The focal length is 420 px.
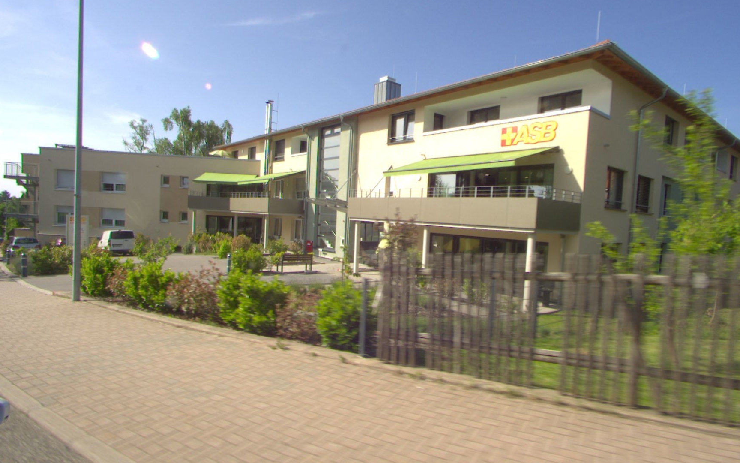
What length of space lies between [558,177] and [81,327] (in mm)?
15040

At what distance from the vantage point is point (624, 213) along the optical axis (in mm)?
17303

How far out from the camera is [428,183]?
20976 mm

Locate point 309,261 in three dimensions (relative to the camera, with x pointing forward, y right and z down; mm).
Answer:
(24303, -3494, 1655)

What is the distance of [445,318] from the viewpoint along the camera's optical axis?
1169 cm

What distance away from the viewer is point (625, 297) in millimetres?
3211

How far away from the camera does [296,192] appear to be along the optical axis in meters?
32.0

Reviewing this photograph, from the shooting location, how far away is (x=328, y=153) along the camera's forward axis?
30.2 metres

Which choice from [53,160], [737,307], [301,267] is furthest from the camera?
[53,160]

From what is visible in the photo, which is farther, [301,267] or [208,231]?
[208,231]

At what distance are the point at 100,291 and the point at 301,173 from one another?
21.0 meters

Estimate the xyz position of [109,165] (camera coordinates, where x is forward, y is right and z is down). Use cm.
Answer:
(3615, -2194, -533)

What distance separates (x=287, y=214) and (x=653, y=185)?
838 inches

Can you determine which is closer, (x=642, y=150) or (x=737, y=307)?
(x=737, y=307)

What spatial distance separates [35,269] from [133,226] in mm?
19816

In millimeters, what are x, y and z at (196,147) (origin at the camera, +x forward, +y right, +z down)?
(55295, -22390, -10432)

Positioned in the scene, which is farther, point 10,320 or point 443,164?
point 443,164

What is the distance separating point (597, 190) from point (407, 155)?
9.56 meters

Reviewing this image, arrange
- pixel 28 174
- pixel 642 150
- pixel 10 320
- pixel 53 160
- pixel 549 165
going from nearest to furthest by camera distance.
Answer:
pixel 10 320, pixel 549 165, pixel 642 150, pixel 53 160, pixel 28 174

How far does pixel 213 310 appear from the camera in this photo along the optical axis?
7.44 metres

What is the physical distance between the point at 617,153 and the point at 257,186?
92.3 feet

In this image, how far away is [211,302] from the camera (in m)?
7.86

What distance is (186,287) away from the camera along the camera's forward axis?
803cm
